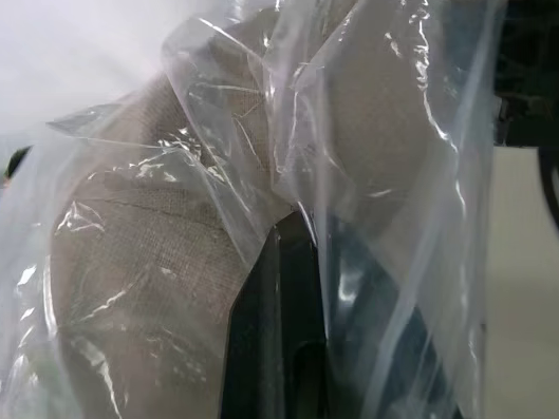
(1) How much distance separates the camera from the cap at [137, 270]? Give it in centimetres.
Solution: 10.3 centimetres.
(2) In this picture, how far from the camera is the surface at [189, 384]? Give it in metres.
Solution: 0.095 metres.
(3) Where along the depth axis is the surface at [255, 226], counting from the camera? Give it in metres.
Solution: 0.101 metres.
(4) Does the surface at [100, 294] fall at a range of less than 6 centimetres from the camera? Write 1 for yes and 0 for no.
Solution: 0
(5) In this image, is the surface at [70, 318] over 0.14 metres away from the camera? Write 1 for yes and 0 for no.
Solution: 0
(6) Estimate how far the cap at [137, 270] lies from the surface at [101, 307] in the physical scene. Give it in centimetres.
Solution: 1.2 centimetres.
